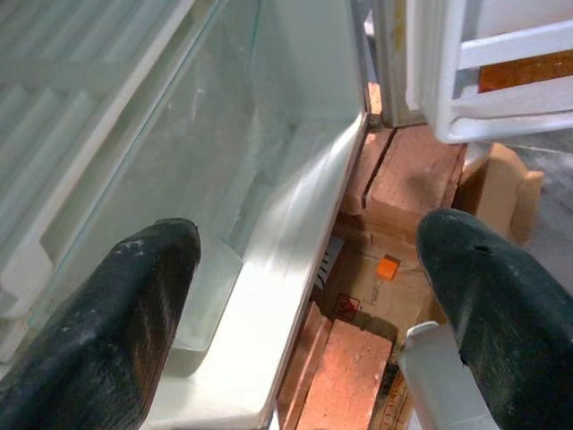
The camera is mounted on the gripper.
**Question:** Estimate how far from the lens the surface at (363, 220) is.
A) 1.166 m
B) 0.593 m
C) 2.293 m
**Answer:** B

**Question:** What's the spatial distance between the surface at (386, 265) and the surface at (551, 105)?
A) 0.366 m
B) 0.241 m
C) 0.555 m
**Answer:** A

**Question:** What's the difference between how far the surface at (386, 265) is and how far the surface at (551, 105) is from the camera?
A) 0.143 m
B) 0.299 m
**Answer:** B

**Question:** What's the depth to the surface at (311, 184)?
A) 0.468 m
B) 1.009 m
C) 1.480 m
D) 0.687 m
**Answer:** A

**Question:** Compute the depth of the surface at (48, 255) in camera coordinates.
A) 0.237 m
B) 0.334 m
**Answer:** A

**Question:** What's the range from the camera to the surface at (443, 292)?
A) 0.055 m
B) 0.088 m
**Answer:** B

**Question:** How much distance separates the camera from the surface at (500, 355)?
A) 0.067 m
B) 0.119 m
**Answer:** A

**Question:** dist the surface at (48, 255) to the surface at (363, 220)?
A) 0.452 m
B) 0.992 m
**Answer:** A

